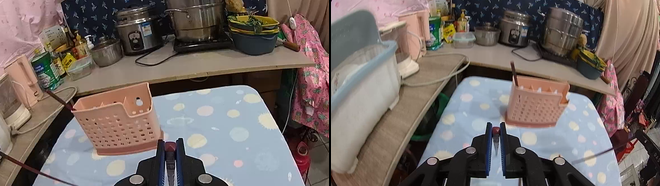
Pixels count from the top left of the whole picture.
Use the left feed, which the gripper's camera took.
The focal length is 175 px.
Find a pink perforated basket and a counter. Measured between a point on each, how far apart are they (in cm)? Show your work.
Pink perforated basket: at (113, 127), depth ≈ 37.1 cm
Counter: at (197, 70), depth ≈ 64.0 cm
Difference across the image ≈ 28.4 cm
Depth difference = 64.0 − 37.1 = 26.9 cm
Total distance = √(difference across the image² + depth difference²) = √(28.4² + 26.9²) = 39.1 cm
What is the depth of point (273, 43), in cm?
64.3
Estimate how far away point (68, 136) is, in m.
0.517
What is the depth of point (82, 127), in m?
0.377
